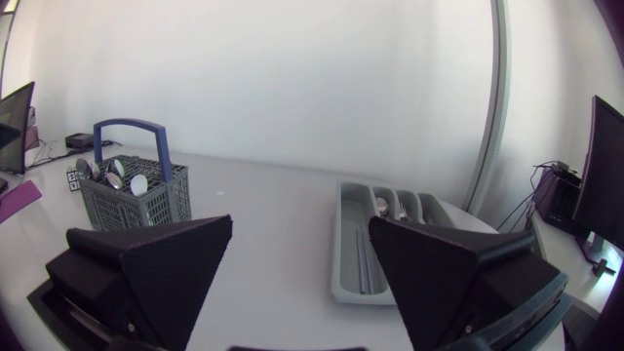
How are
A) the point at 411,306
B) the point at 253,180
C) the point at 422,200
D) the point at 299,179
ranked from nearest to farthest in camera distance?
the point at 411,306, the point at 422,200, the point at 253,180, the point at 299,179

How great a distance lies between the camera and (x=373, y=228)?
97 millimetres

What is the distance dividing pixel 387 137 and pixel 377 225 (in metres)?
0.737

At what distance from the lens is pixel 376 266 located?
33.4 cm

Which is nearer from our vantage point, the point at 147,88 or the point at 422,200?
the point at 422,200

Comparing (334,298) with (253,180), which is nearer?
(334,298)

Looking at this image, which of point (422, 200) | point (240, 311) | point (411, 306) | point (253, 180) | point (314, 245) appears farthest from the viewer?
point (253, 180)

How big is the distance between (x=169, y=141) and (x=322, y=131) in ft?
2.082

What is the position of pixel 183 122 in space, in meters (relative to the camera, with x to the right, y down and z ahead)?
(-0.476, -0.168, 0.786)

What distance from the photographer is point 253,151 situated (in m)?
0.809

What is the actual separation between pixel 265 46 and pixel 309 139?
1.219 ft

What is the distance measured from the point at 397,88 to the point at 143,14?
3.743ft

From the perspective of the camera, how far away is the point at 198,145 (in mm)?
813

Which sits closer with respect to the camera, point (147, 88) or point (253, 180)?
point (253, 180)

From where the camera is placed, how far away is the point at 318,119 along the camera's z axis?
76.1 cm

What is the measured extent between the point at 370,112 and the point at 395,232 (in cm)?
72.5

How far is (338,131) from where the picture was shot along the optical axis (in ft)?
2.525

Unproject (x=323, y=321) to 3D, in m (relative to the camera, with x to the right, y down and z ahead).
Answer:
(0.027, 0.207, 0.239)

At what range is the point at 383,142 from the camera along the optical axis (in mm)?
773

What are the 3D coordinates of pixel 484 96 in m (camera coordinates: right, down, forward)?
(0.769, -0.291, 0.675)

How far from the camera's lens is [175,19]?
0.651 m

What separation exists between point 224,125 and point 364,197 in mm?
555

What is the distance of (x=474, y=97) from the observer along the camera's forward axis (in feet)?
2.244
